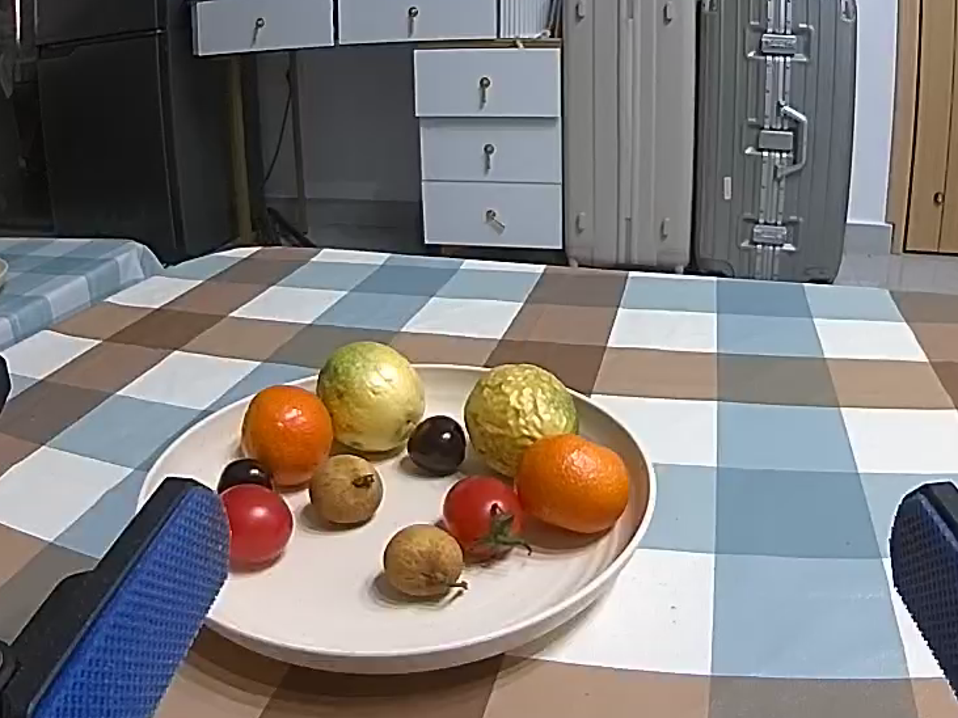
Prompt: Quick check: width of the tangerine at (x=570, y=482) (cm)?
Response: 4.2 centimetres

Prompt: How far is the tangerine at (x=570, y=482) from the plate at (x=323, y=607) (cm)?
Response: 9.9 centimetres

